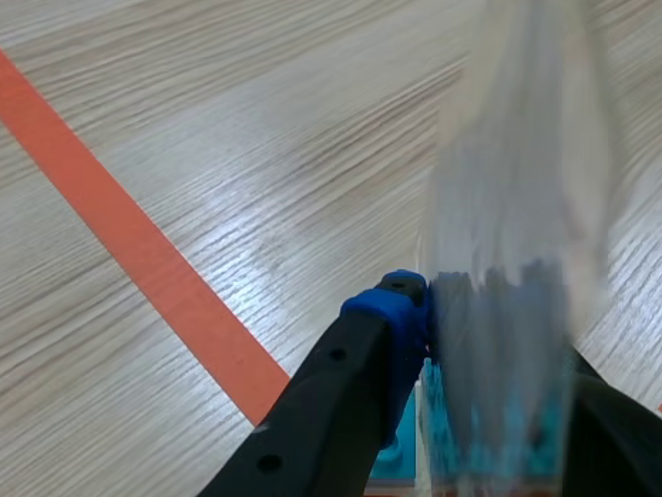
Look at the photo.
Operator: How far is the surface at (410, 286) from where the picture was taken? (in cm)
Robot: Around 13.3 cm.
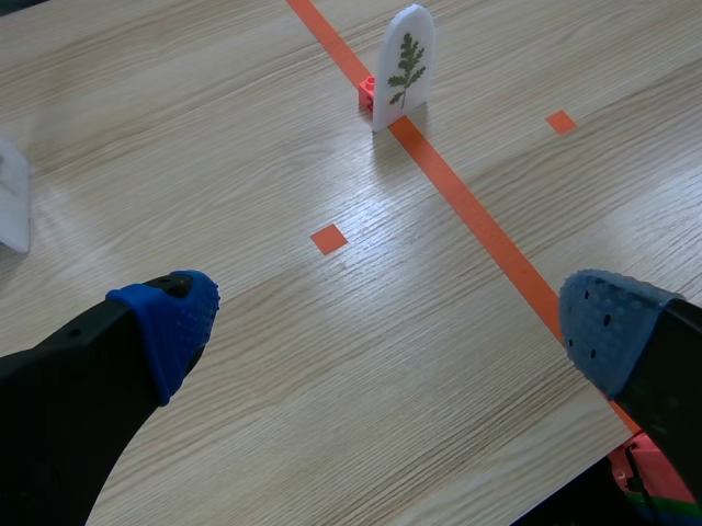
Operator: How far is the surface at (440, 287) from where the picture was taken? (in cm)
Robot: Around 29.9 cm.
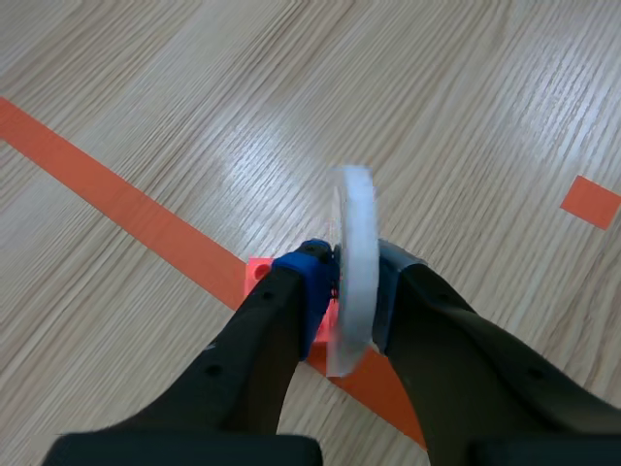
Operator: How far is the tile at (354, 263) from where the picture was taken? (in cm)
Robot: Around 11.8 cm.
